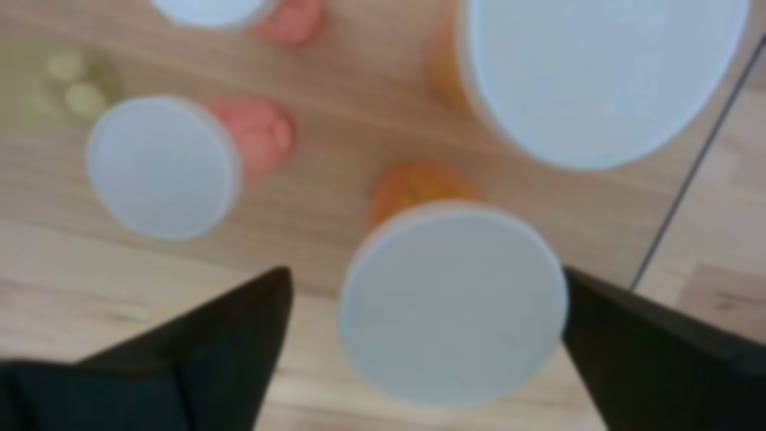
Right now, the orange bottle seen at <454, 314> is 2.4 cm from the gripper tips.
